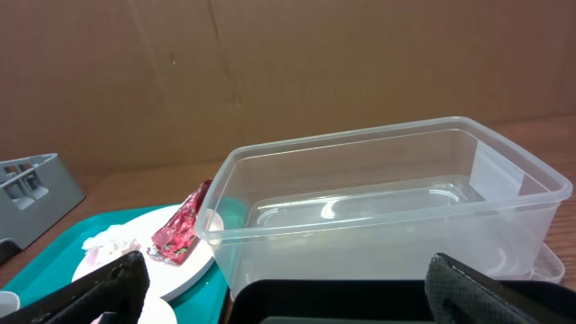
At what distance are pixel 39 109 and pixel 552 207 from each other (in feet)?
2.872

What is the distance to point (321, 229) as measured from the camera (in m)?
0.237

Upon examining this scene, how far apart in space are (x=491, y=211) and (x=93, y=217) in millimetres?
555

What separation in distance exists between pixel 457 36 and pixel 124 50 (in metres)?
0.621

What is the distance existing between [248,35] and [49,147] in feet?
1.812

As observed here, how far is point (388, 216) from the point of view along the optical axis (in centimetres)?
23.3

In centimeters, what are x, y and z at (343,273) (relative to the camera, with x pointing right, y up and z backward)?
(5.3, -10.2, -26.6)

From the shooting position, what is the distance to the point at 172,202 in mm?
522

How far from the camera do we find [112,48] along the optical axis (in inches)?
22.28

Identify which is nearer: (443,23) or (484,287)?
(484,287)

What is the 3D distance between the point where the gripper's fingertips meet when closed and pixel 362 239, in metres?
0.162

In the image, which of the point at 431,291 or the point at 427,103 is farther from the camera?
the point at 427,103

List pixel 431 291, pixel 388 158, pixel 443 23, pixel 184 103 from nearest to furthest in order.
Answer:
pixel 431 291
pixel 388 158
pixel 443 23
pixel 184 103

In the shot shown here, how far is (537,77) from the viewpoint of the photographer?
1.753 feet

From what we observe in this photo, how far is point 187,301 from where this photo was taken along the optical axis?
0.316 m

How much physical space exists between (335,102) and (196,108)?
28.6cm

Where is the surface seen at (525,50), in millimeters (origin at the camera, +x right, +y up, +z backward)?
(428, 196, -516)

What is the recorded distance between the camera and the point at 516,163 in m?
0.284

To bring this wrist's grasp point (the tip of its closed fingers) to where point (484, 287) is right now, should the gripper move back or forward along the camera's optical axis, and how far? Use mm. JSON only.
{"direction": "back", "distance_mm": 26}

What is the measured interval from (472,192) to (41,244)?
0.656 metres

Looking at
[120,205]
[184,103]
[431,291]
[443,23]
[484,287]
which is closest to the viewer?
[484,287]

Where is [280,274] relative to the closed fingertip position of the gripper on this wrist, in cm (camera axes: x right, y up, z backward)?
(-0.5, -7.0, -17.5)

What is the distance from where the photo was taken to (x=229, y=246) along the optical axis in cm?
25.6

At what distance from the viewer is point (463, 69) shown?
0.536 meters

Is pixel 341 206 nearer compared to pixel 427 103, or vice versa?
pixel 341 206

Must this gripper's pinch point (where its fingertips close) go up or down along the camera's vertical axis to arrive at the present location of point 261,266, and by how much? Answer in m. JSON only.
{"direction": "down", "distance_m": 0.062}

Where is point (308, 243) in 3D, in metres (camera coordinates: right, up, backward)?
(0.019, -0.070, -0.246)
